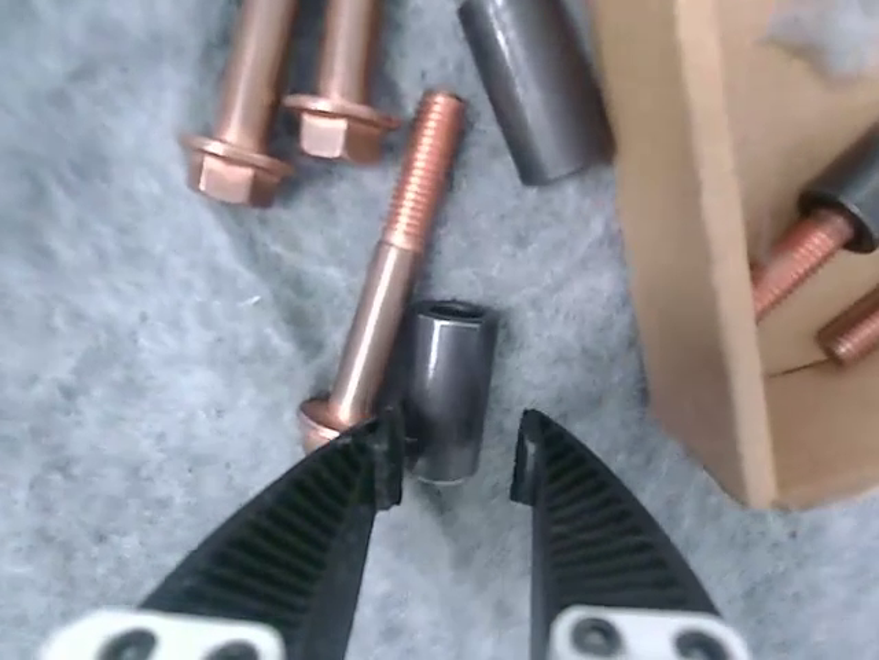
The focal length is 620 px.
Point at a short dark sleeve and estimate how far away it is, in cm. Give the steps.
Pixel: (451, 382)
Edge pixels: (434, 483), (457, 299)
Apparent span = sqrt((457 - 434)^2 + (483 - 299)^2) = 185 px
Real span: about 3.9 cm
Distance = focal length * real span / apparent span = 620 * 3.9 / 185 = 13.1 cm
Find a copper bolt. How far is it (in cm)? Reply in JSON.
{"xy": [386, 274], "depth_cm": 12.4}
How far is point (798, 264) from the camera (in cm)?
12.9
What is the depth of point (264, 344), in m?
0.13
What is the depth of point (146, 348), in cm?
12.6
